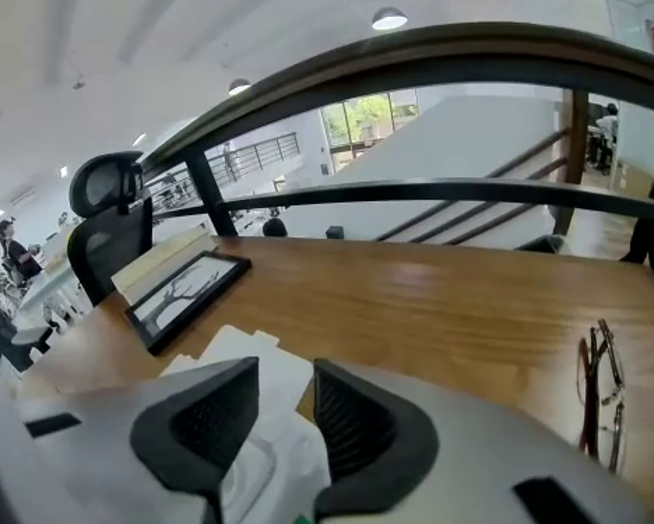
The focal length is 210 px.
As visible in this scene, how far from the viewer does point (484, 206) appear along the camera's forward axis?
142.0cm

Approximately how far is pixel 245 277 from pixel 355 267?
16.5cm

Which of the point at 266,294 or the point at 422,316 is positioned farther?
the point at 266,294

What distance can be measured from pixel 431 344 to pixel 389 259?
12.9 cm

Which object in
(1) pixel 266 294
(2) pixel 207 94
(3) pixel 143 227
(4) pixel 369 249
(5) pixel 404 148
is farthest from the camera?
(2) pixel 207 94

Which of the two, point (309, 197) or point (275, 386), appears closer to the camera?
point (275, 386)

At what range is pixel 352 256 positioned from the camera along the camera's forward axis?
0.985ft

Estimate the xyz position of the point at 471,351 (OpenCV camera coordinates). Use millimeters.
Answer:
(121, 73, 156)

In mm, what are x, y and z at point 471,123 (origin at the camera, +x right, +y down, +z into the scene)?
(1026, -917, 1181)

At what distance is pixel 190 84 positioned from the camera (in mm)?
3215

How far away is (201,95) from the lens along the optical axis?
361.3 cm

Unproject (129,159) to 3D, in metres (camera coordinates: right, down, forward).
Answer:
(-0.553, -0.293, 0.405)

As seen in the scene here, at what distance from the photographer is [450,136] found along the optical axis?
128.6 cm

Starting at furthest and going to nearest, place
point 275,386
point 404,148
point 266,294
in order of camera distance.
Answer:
point 404,148
point 266,294
point 275,386

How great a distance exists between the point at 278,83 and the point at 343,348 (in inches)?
15.10

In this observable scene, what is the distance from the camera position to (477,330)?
6.67 inches

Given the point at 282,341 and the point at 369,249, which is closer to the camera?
the point at 282,341

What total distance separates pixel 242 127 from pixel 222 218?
0.292 metres

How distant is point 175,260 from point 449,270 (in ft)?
1.466

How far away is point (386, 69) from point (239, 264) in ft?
1.166

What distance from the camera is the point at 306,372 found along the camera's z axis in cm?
17.1

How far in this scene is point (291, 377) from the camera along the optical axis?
0.168 m

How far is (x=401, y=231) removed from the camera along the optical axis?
189.3 cm
